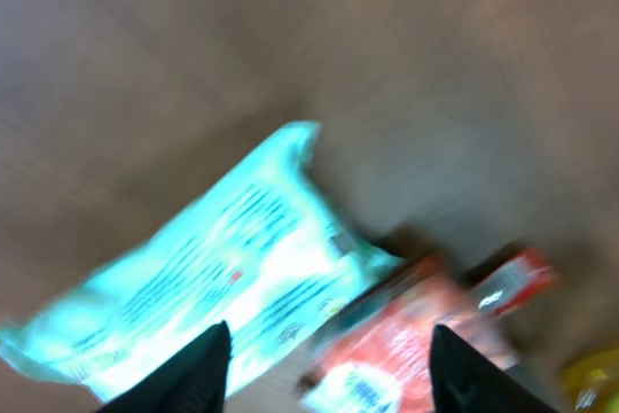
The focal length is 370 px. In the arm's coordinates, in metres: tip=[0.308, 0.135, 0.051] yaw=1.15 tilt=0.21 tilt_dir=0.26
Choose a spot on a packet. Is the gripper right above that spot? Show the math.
Packet: pixel (256, 263)
Where the gripper would land: (310, 216)
Error right in the image ≈ -0.022 m
Error up in the image ≈ -0.019 m
Image right, in the arm's axes = (cos(yaw), sin(yaw)) = (cos(1.15), sin(1.15)) = (0.408, 0.913)
Image up, in the arm's axes = (-sin(yaw), cos(yaw)) = (-0.913, 0.408)
Move = error right × image right + error up × image up = -0.022 × (0.408, 0.913) + (-0.019) × (-0.913, 0.408) = (0.008, -0.028) m
Goal = tip + move = (0.308, 0.135) + (0.008, -0.028) = (0.316, 0.107) m
Length of the move = √(0.008² + (-0.028)²) = 0.029 m
Lined up (within 0.02 m)? 0.029 ≥ 0.02, so no
